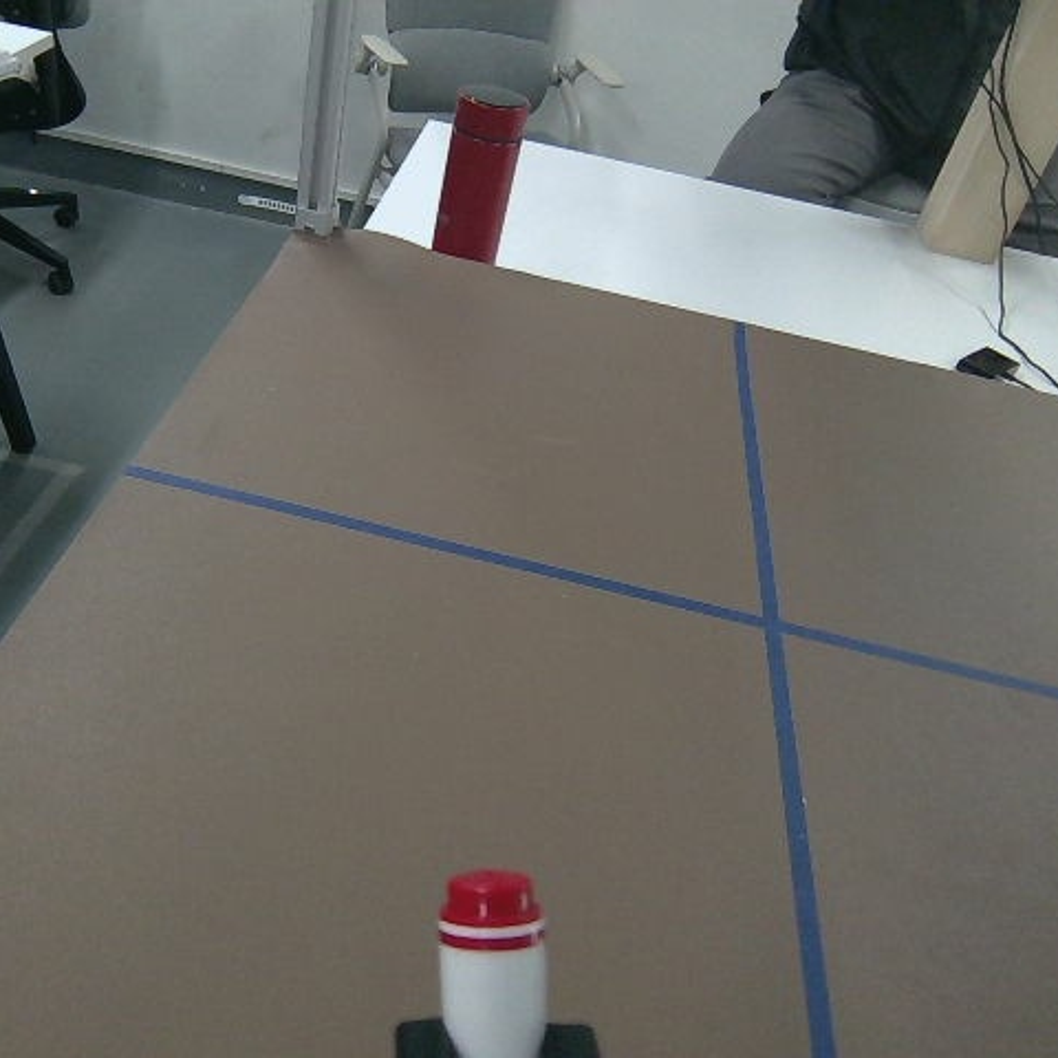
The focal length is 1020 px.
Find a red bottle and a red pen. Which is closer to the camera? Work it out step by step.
Red bottle: pixel (488, 170), depth: about 91.5 cm
Red pen: pixel (492, 959), depth: about 15.1 cm
Comparison: 15.1 < 91.5
Closer to the camera: red pen
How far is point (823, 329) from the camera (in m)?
1.15
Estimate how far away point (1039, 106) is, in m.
1.27
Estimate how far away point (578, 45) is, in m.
2.37
